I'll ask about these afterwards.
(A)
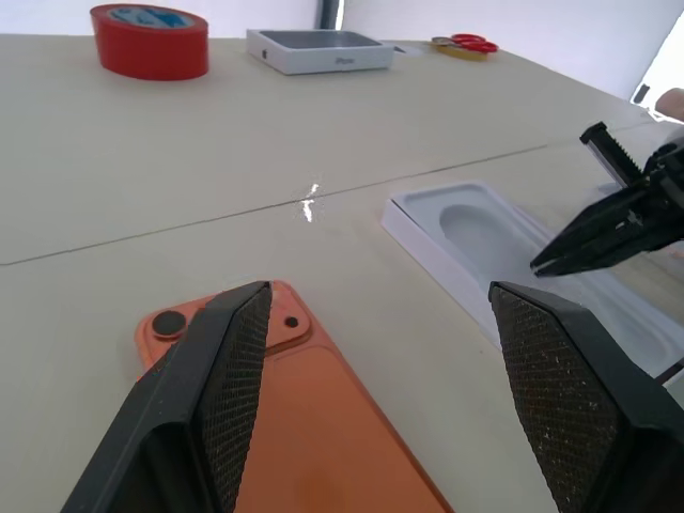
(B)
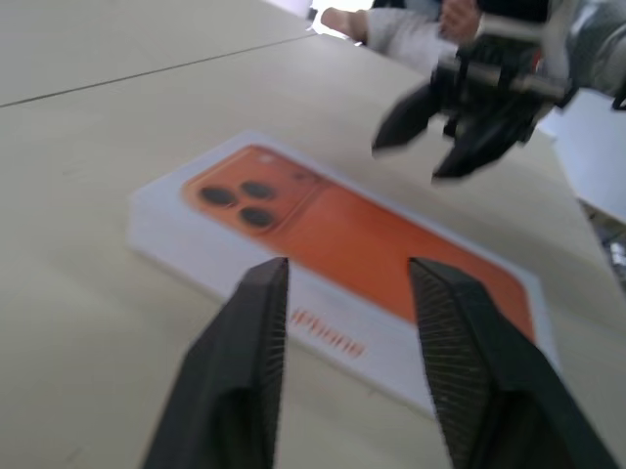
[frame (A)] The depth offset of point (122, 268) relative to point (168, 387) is seventeen centimetres.
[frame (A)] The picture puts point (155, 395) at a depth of six centimetres.
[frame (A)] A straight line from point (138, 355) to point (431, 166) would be thirty centimetres long.
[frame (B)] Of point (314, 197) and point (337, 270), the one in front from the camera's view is point (337, 270).
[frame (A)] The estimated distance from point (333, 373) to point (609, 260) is eighteen centimetres.
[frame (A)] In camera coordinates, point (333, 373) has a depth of eighteen centimetres.
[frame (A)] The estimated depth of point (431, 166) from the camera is thirty-nine centimetres.
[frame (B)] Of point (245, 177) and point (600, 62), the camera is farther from point (600, 62).
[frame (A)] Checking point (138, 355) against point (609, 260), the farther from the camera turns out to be point (609, 260).
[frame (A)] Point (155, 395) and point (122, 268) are nineteen centimetres apart.
